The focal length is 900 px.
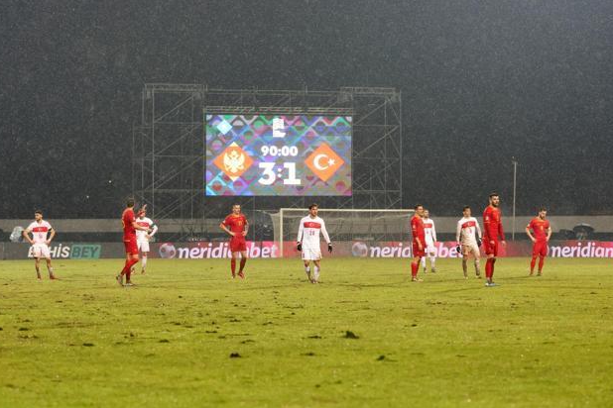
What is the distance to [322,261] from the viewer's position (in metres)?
47.3

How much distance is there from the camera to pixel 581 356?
31.3 ft

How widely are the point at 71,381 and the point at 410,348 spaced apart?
157 inches

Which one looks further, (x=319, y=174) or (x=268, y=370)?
(x=319, y=174)

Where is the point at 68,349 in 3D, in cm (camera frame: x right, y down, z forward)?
(-275, 168, 1037)

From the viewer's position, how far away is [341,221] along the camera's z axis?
58929mm

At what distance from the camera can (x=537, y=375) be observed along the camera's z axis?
26.9 ft

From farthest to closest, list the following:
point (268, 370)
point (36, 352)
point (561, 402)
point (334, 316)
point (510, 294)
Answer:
1. point (510, 294)
2. point (334, 316)
3. point (36, 352)
4. point (268, 370)
5. point (561, 402)

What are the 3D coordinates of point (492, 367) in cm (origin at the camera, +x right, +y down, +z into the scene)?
(180, 159, 869)

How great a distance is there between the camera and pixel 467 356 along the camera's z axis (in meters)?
9.55

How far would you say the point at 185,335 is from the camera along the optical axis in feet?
38.7

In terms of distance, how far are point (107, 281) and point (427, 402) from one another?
21.2 metres

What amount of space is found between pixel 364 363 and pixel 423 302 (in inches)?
347

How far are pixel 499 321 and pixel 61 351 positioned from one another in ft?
21.6

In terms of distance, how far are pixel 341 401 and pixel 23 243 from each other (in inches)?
1981

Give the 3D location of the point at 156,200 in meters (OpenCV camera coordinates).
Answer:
(-12.19, -0.28, 73.00)

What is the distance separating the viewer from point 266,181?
58189 millimetres

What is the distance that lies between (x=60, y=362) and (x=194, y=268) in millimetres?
28049

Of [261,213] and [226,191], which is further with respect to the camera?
[261,213]

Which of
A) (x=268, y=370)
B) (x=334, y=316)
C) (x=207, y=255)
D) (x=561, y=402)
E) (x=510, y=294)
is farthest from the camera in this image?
(x=207, y=255)

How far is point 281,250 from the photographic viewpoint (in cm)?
5636

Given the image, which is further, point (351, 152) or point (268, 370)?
point (351, 152)

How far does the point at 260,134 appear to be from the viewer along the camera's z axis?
58.1m
